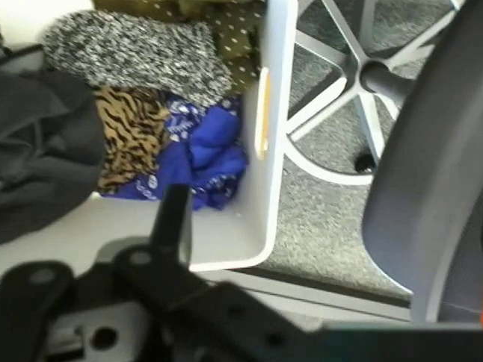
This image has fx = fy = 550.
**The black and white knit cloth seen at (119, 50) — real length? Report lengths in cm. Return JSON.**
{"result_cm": 19.3}

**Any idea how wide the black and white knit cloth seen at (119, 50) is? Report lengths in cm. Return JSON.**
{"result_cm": 7.5}

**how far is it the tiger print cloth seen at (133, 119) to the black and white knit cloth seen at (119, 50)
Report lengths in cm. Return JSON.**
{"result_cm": 8.0}

